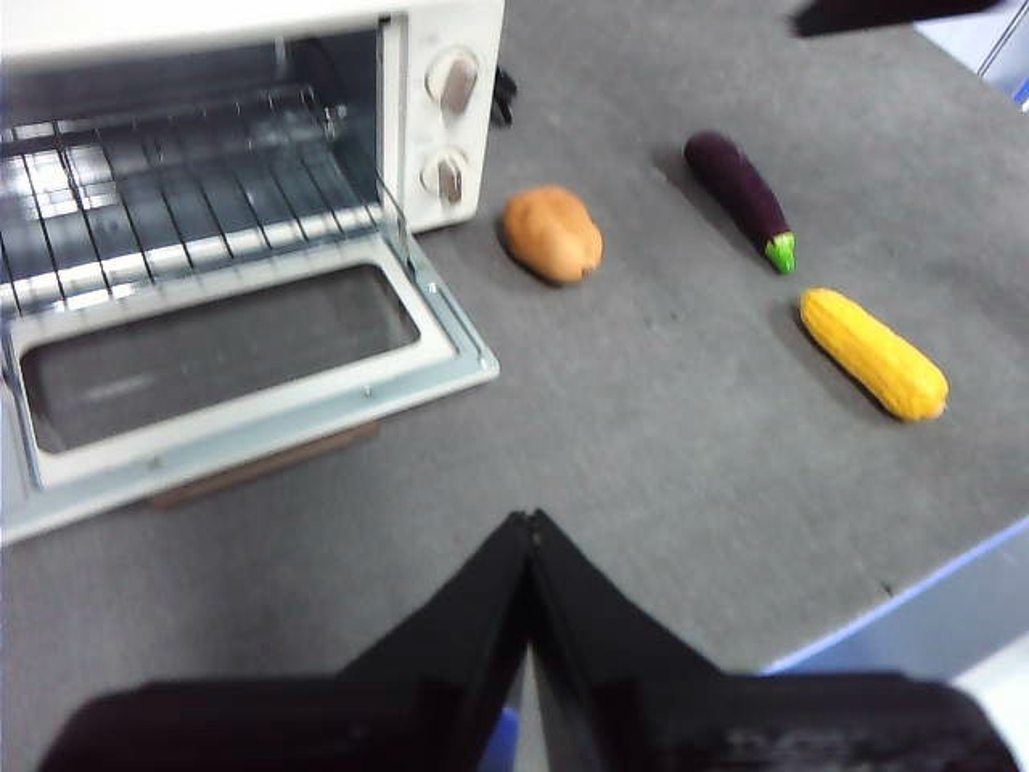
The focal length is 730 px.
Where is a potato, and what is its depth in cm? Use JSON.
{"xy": [552, 234], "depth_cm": 54.9}
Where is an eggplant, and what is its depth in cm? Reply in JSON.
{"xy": [719, 164], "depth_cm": 66.7}
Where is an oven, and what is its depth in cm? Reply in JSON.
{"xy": [222, 169], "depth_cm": 55.3}
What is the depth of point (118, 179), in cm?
52.5
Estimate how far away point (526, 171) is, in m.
0.664
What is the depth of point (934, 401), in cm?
53.4
